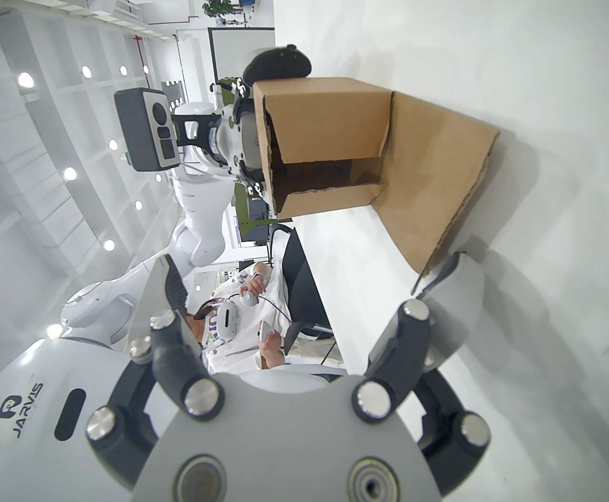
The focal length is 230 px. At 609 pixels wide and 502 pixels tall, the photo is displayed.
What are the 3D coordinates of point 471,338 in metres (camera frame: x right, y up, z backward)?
(0.081, -0.048, -0.100)

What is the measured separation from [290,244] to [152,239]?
20.184ft

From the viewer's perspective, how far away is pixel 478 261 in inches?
3.65

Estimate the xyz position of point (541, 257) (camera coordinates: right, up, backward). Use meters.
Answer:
(0.080, -0.007, -0.068)

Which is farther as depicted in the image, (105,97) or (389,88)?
(105,97)

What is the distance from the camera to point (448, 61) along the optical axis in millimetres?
92

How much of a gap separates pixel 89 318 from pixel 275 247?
28.74 inches

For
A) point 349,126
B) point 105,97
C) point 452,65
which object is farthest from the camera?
point 105,97

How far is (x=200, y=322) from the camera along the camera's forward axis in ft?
3.235

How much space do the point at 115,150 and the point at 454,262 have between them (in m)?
6.488

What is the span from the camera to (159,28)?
477.0cm

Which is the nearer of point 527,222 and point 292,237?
point 527,222

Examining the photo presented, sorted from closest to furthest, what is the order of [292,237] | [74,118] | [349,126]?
[349,126]
[292,237]
[74,118]

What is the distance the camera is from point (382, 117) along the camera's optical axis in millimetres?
134

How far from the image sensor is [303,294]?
0.795 metres

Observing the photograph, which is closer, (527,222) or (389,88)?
(527,222)

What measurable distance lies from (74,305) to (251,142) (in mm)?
552

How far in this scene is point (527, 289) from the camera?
7.4 cm

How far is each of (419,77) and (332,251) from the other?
225 millimetres

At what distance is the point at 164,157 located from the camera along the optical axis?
20.0 cm

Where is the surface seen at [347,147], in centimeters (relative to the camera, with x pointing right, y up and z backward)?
(2.9, 5.6, -13.9)

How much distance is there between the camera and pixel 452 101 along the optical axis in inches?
3.72

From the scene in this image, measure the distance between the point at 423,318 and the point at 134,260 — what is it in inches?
255.66
